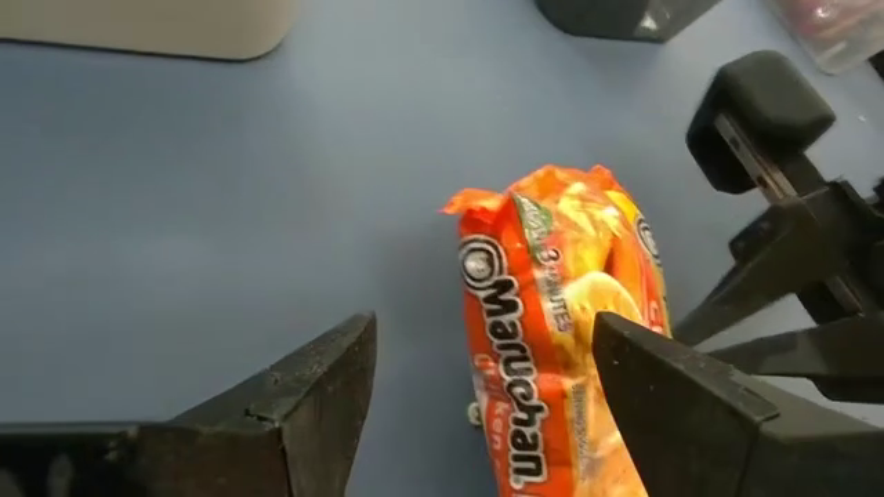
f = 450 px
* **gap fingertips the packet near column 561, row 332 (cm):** 2
